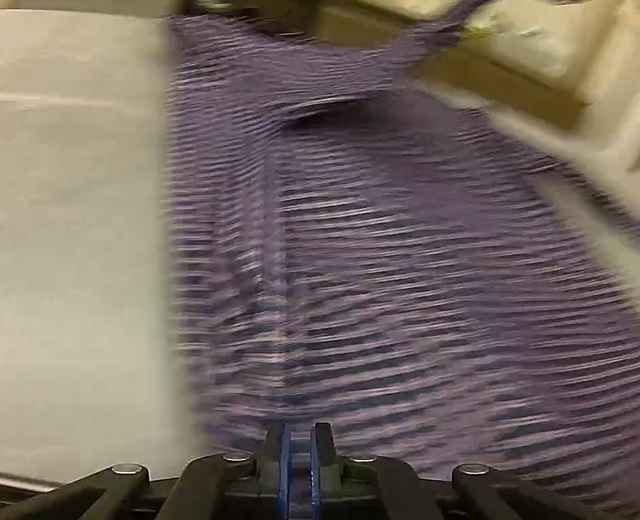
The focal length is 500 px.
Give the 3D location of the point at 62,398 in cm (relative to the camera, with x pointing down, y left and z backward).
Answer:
(5.9, 11.4, -19.7)

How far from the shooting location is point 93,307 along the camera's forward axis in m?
0.242

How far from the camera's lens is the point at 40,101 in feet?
1.309

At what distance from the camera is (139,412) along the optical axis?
0.204 metres

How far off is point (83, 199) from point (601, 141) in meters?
2.220

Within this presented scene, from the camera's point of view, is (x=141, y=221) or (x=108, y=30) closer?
(x=141, y=221)

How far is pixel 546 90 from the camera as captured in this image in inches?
71.26

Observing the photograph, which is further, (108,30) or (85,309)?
(108,30)

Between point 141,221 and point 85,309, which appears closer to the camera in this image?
point 85,309

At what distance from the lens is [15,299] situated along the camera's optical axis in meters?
0.229

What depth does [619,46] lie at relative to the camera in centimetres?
179.8

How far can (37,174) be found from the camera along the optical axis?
1.035ft

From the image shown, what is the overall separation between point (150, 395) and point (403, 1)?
77.81 inches

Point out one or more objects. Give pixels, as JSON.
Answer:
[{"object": "blue-and-white checked garment", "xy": [374, 241]}]

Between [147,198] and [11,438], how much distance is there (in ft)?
0.624

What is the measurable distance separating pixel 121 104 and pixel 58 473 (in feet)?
1.166

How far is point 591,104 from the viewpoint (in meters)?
1.900

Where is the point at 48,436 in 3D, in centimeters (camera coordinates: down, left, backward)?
(7.1, 11.4, -18.0)
